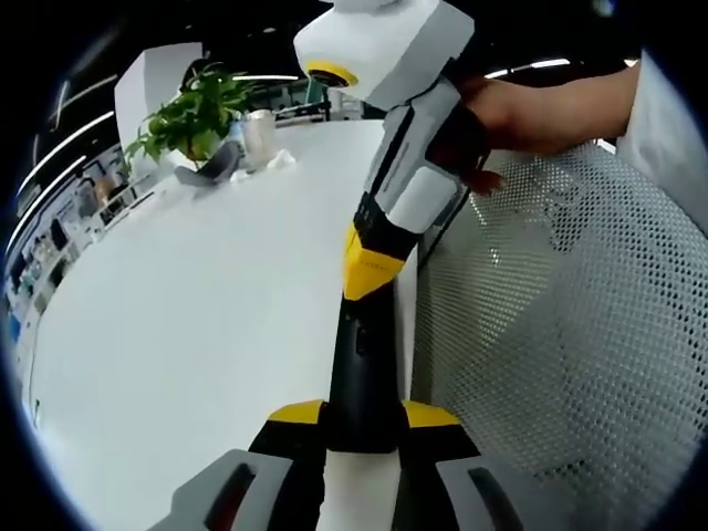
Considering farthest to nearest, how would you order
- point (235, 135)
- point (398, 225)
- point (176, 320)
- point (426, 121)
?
point (235, 135) → point (176, 320) → point (398, 225) → point (426, 121)

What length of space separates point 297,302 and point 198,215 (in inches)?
11.93

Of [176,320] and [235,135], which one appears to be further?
[235,135]

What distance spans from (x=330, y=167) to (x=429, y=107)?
0.387 metres

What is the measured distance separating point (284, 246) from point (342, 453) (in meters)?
0.196

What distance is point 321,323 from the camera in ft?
0.533

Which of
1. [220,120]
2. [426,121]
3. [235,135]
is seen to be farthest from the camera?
[235,135]

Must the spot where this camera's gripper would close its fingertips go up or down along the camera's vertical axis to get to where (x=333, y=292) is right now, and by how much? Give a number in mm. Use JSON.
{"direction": "up", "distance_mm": 44}

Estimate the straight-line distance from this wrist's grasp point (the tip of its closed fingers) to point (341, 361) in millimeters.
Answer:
14

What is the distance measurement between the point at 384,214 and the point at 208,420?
0.162 m

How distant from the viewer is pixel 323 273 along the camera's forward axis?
7.82 inches

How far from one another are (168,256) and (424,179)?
0.334 m

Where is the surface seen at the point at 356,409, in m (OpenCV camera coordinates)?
(-0.005, 0.060, 0.101)

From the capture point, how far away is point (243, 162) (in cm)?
45.4

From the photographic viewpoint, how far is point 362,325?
136mm

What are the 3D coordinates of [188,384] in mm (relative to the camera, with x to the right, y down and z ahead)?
(-130, 73, 122)

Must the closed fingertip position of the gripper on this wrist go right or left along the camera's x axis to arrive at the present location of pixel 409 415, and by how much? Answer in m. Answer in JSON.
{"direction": "right", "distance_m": 0.021}

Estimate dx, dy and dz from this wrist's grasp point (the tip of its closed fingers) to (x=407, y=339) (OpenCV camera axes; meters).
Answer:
(0.030, -0.014, 0.027)

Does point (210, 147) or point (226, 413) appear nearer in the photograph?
point (226, 413)

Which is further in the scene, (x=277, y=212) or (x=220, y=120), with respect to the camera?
(x=220, y=120)

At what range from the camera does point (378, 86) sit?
0.277ft

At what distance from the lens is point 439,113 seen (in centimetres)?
6.8

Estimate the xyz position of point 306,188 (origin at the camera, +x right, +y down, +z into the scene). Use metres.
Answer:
(-0.094, -0.151, 0.338)

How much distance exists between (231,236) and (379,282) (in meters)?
0.223

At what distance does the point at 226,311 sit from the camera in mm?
171

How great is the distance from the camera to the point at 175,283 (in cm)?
19.7

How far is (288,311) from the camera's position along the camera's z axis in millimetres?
170
